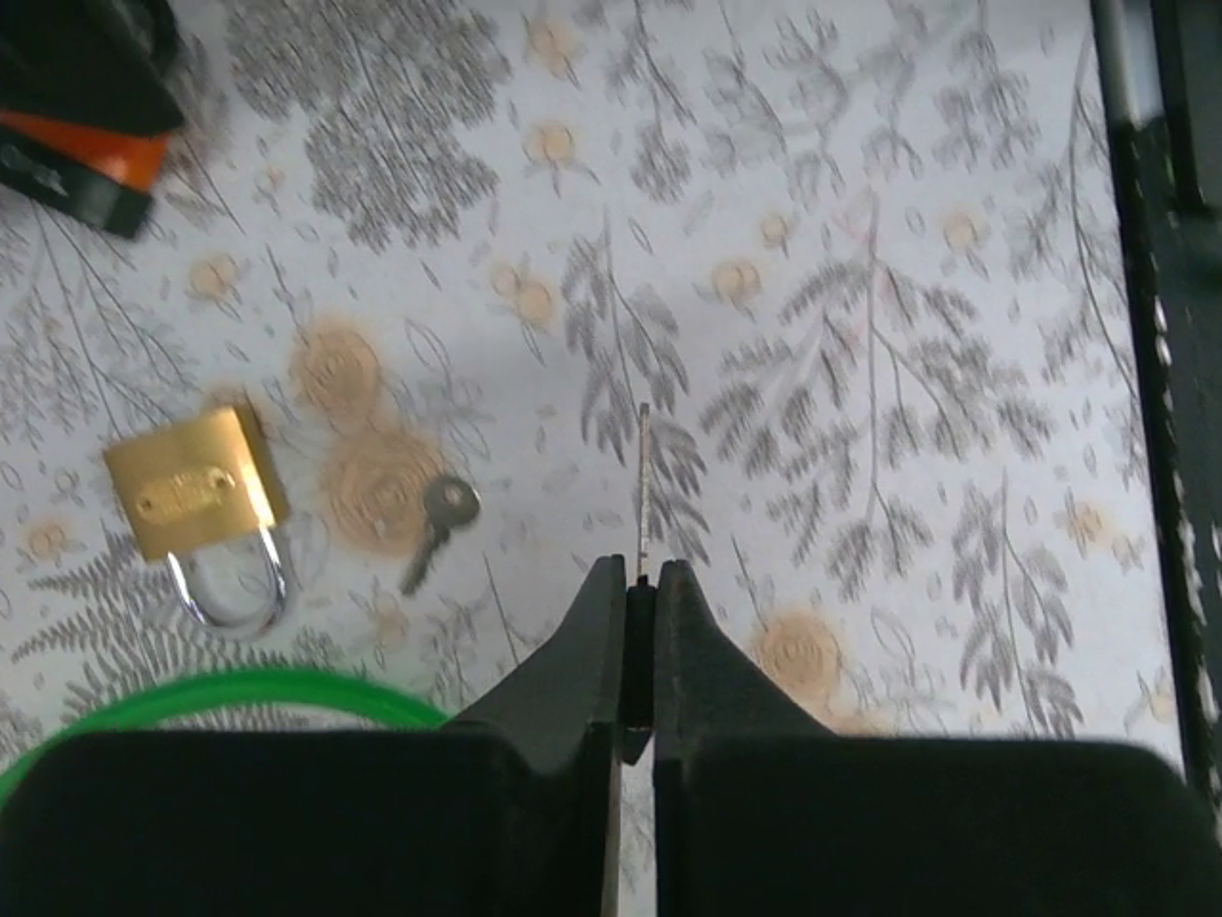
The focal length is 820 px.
How broad is the padlock at column 195, row 476? In centimetres, please. Digits only. Answer: 4.8
Tell me the actual length of the padlock at column 195, row 476. In centimetres, please. Digits only. Answer: 7.4
Find the distance between the padlock at column 195, row 476 and the camera. In centimetres, please. Digits only. Answer: 25.3
Give me the depth of the small key at column 447, row 495. In centimetres, please. Digits only. Answer: 26.5
